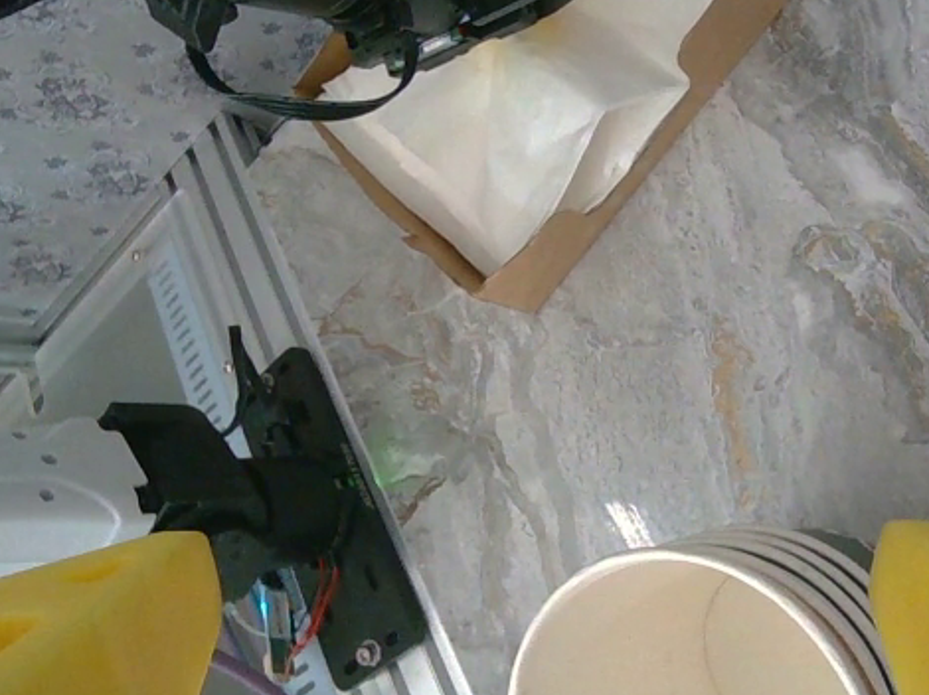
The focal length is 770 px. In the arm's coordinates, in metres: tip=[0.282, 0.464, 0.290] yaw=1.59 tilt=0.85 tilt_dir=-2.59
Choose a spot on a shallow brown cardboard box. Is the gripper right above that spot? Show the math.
Shallow brown cardboard box: pixel (722, 16)
Where the gripper would land: (869, 495)
Offset right in the image: about -0.030 m
Offset up in the image: about 0.206 m
Image right, in the arm's axes = (cos(yaw), sin(yaw)) = (cos(1.59), sin(1.59)) = (-0.019, 1.000)
Image up, in the arm's axes = (-sin(yaw), cos(yaw)) = (-1.000, -0.019)
Move = offset right * image right + offset up * image up = -0.030 * (-0.019, 1.000) + 0.206 * (-1.000, -0.019) = (-0.205, -0.034) m
Target = tip + move = (0.282, 0.464) + (-0.205, -0.034) = (0.077, 0.430) m
Length of the move = sqrt((-0.205)^2 + (-0.034)^2) = 0.208 m
Lined up (within 0.02 m)? 0.208 >= 0.02, so no
